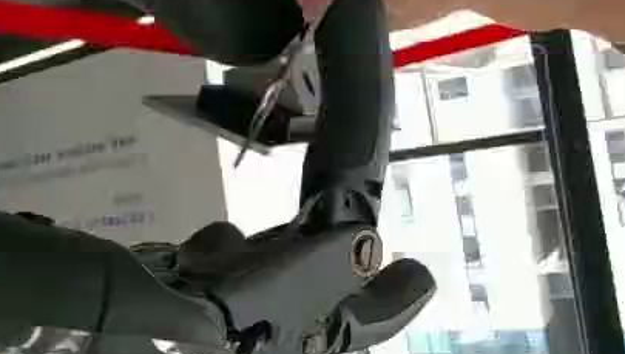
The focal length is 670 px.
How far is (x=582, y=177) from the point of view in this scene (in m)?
2.72

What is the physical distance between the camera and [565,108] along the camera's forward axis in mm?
2739

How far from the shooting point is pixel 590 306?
2683 mm

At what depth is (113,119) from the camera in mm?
3265

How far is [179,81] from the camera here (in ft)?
10.11

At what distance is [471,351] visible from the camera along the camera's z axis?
3.18 meters

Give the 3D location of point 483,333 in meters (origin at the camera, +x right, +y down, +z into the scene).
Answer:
(0.786, 0.707, 3.142)

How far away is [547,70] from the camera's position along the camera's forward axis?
274.3 centimetres

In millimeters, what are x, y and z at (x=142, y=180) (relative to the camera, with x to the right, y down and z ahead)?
(-805, 9, 3191)

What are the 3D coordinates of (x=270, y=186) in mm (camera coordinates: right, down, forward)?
(-191, 36, 3087)

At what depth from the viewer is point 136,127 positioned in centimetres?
320.6

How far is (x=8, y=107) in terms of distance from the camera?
358.5 centimetres

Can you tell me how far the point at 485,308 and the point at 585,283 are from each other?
1.822ft
